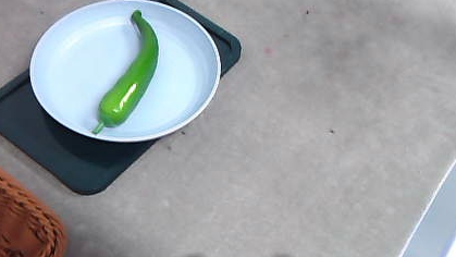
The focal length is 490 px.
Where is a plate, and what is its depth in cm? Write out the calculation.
Position in the image: (89, 48)
Endpoints: (31, 70), (219, 70)
Size in pixels = 219 - 31 = 188 px
Real size ~ 20.0 cm
Distance = focal length * real size / size in pixels = 490 * 20.0 / 188 = 52.1 cm
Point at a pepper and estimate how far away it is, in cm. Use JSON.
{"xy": [121, 100], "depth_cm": 51.4}
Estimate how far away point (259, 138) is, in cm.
54.0
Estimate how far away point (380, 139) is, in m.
0.558
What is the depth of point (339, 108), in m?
0.574
